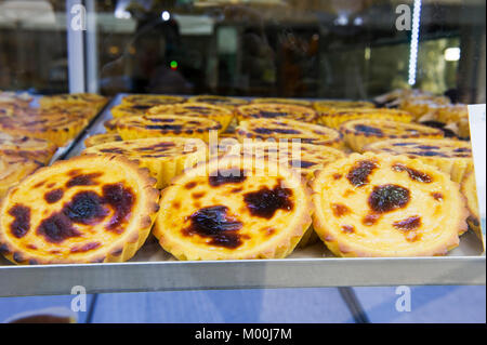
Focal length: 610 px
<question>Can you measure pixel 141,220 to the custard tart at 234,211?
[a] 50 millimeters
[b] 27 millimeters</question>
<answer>a</answer>
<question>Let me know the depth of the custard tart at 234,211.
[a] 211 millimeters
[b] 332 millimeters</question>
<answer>b</answer>
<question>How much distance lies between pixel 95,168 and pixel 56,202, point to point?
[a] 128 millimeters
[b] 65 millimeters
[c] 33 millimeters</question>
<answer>c</answer>
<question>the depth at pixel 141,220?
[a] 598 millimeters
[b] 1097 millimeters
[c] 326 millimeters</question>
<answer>c</answer>
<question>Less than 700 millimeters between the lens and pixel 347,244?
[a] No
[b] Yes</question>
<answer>b</answer>
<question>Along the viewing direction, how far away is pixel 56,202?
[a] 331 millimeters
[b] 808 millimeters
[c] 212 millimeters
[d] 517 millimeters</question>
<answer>a</answer>
